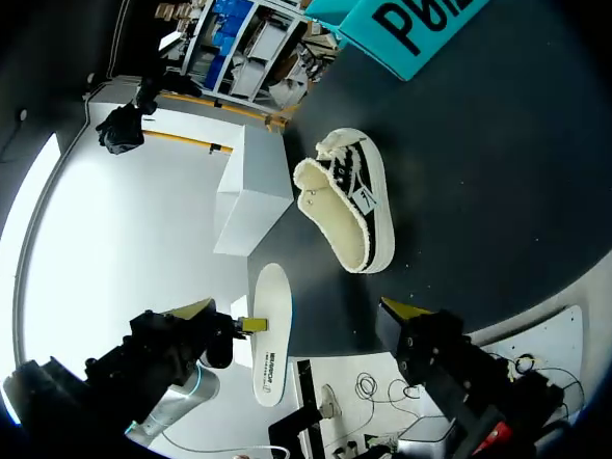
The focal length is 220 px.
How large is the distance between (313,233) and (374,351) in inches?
10.82

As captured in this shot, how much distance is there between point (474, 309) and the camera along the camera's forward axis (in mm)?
179

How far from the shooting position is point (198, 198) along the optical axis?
5.380 ft

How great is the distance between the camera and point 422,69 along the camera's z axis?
252mm

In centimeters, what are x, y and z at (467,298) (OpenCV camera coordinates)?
(18.4, 7.9, 19.0)

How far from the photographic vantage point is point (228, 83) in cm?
212.2

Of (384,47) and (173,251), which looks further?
(173,251)

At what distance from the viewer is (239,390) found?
1247 millimetres

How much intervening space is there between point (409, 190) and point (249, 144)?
0.475 meters

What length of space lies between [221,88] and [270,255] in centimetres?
236.6

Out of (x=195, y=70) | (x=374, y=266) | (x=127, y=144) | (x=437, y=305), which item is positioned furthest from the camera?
(x=195, y=70)

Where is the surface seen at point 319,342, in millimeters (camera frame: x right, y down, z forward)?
(29, 228, 401)

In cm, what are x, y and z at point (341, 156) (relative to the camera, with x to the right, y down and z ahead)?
(5.3, -10.8, 30.8)

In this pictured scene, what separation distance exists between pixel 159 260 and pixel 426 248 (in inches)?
62.76

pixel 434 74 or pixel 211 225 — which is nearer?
pixel 434 74

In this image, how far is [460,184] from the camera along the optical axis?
21.4 centimetres

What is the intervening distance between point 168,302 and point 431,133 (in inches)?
62.98

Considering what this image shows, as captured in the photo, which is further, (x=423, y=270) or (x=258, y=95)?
(x=258, y=95)

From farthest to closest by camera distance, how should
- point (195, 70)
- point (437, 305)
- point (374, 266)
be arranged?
1. point (195, 70)
2. point (374, 266)
3. point (437, 305)

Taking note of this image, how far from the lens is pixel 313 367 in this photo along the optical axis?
5.080 ft

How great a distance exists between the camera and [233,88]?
1903mm

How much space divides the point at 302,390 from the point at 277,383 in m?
1.658

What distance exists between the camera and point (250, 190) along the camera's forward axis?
0.505 m
